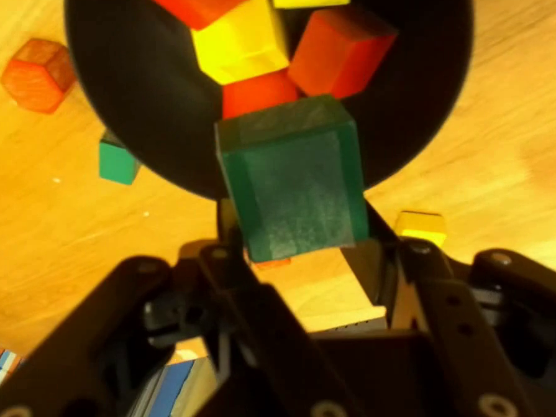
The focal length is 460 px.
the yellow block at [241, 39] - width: 42 mm.
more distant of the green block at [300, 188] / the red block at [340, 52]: The red block.
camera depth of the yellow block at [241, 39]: 213 mm.
